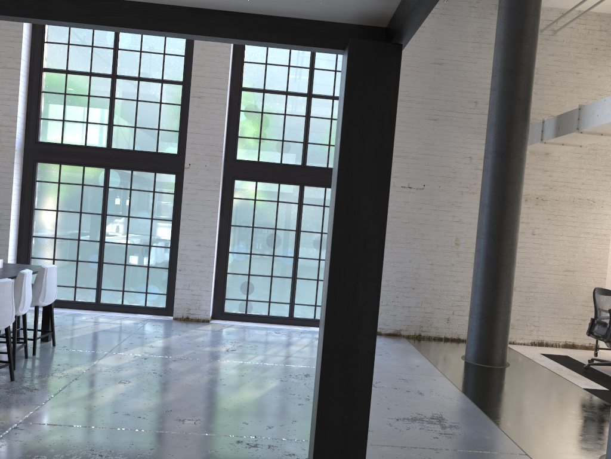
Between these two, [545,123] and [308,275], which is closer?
[545,123]

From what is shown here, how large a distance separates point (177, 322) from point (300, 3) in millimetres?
6835

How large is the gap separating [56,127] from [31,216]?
1.42 metres

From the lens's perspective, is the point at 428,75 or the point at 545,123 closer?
the point at 545,123

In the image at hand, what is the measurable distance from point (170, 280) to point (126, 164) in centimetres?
189

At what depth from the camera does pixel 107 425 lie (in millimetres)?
3987

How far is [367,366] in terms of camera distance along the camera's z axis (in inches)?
61.7

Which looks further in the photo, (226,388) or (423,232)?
(423,232)

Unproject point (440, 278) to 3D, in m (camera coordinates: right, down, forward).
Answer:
(2.07, 0.62, 8.16)

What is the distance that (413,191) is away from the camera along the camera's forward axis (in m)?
8.08

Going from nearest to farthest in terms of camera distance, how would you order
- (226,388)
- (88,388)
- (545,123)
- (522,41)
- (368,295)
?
(368,295) < (88,388) < (226,388) < (522,41) < (545,123)

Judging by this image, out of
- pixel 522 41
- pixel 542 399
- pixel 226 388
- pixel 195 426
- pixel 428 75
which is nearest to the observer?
pixel 195 426

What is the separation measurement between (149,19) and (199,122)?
645 cm

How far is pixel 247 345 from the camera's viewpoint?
6810 millimetres

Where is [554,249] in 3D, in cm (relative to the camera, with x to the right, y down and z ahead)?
(387, 18, 823)

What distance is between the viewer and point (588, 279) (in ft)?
27.1

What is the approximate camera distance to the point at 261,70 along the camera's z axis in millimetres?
8223

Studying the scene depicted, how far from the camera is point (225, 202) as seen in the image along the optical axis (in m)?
8.21

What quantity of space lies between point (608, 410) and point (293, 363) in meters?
3.32

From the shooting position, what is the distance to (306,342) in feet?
23.7

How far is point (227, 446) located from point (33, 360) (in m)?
2.75

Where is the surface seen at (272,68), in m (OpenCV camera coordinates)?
(-0.52, -2.63, 8.23)

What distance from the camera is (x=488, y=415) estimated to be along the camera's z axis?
4.93 meters
